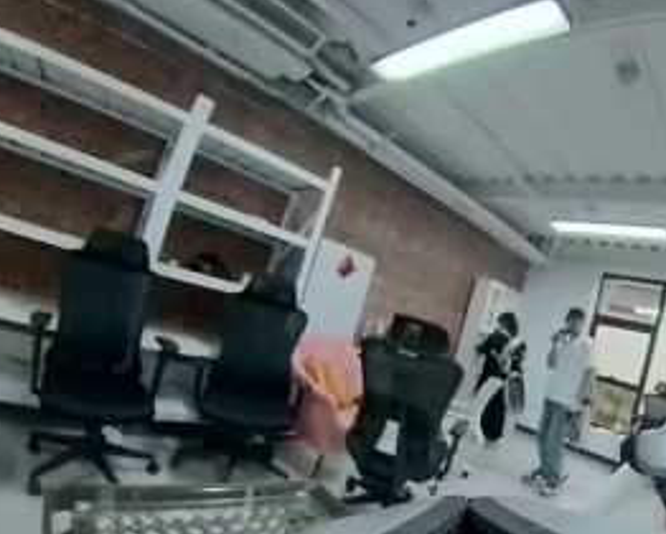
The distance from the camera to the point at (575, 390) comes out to 2.45 m.
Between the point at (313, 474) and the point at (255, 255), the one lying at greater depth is the point at (255, 255).
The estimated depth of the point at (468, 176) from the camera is 4.20 m.
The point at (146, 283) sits 2.10 m from the camera.
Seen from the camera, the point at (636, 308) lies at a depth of 4.00 m.
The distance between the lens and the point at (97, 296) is 1.92 m.
